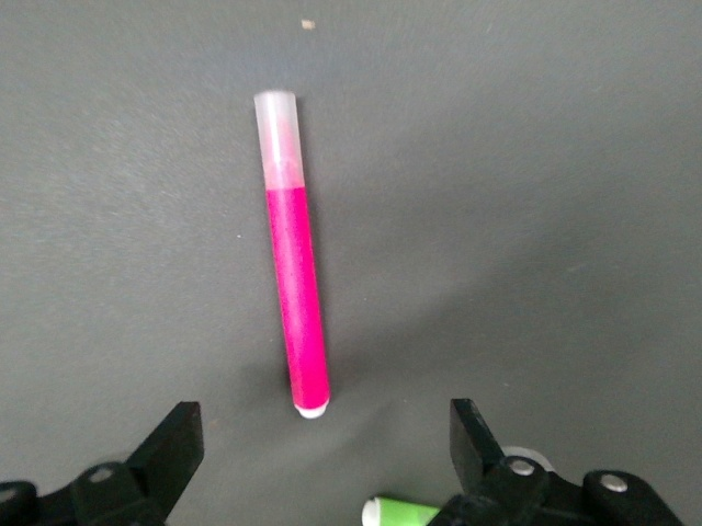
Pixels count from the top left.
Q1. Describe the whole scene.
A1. A plain grey surface fills the view, with a pink marker lying on it and a small pale speck beyond the marker. Two black gripper fingers with metal screws reach in from the bottom corners. Between them, a bright green, white-ended object that looks like another marker is partly hidden by the right finger, and a curved white edge shows behind that finger.

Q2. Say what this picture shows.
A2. A bright pink marker with a pale, translucent cap lies on a plain grey surface, with black gripper fingers and part of a green object at the bottom edge.

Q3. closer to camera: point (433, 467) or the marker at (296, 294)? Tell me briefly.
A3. The marker at (296, 294), it seems.

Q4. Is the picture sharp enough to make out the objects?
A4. Yes, the objects are clear enough to make out, with soft lighting and faint shadows on the surface.

